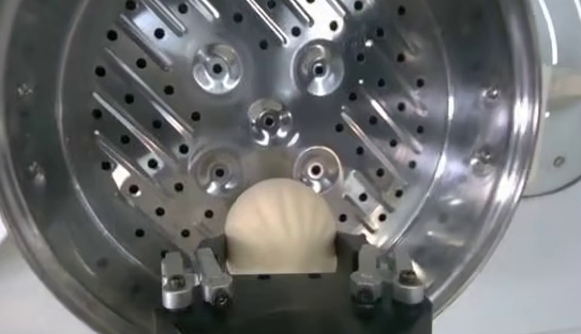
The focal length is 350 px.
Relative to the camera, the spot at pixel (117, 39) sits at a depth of 227 millimeters.
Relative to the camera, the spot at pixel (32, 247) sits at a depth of 174 millimeters.
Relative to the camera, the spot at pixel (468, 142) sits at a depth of 259 millimeters.
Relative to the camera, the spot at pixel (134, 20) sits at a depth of 227 millimeters.
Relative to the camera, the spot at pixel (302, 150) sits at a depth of 268 millimeters.
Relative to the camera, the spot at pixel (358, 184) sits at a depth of 282 millimeters.
